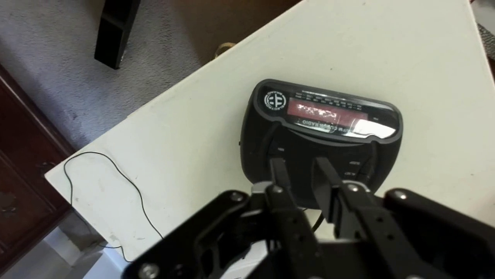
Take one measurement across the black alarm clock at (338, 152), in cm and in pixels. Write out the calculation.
True size ≈ 13.3 cm
Edges: (241, 132), (393, 164)
Size in pixels = √((393 − 241)² + (164 − 132)²) = 155 px
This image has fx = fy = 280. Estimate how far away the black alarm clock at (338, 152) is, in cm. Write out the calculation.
Depth = focal length × true size ÷ size in pixels = 280 × 13.3 ÷ 155 = 24.0 cm
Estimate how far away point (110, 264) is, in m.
1.275
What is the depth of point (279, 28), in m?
0.243
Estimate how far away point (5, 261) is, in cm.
73.5
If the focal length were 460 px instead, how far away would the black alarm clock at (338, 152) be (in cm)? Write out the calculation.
Depth = focal length × true size ÷ size in pixels = 460 × 13.3 ÷ 155 = 39.5 cm
